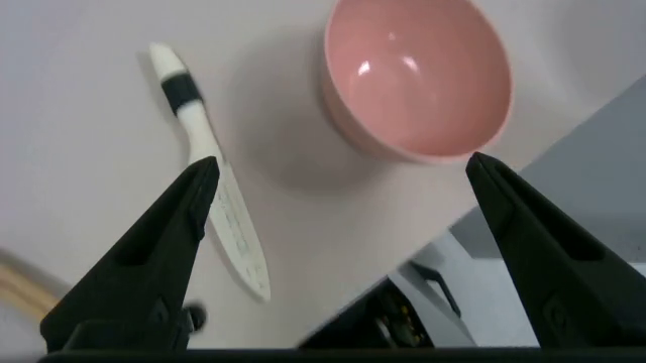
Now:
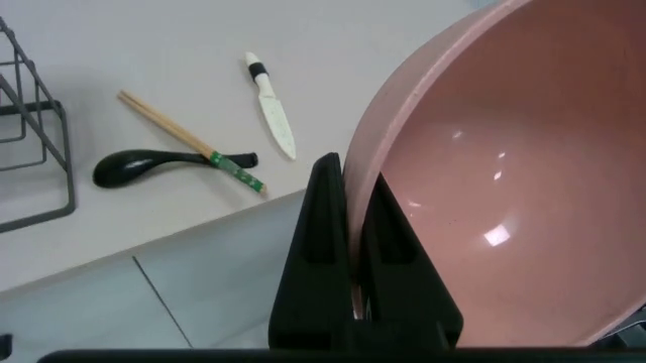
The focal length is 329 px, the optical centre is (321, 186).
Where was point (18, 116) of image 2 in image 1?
out of view
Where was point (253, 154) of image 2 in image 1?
[196, 309]
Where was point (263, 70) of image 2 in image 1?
[193, 92]
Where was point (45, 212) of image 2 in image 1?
out of view
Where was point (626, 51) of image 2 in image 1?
out of view
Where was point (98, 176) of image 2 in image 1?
out of view
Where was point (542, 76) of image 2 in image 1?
out of view
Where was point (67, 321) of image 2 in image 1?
out of view
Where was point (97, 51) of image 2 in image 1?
out of view
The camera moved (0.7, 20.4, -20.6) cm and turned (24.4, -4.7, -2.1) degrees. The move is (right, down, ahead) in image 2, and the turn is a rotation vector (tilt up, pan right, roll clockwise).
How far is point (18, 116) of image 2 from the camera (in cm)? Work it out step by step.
Same point in image 1: out of view, so can't triangulate
Depth by eye ≈ 35.2 cm
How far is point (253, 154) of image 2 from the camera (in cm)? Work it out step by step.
Same point in image 1: (196, 309)
Lens distortion: small
With the camera's turn undone = (196, 309) rotated by (-24.4, 4.7, 2.1) degrees = (185, 498)
Disparity in y = 498 - 154 = 344 px
Pixels from centre = 498 - 186 = 312 px
Depth = (focal length · move down - pixels from centre · move ahead) / disparity = (329 · 20.4 - 312 · (-20.6)) / 344 = (6711.6 - (-6427.2)) / 344 = 13138.8 / 344 = 38.2 cm
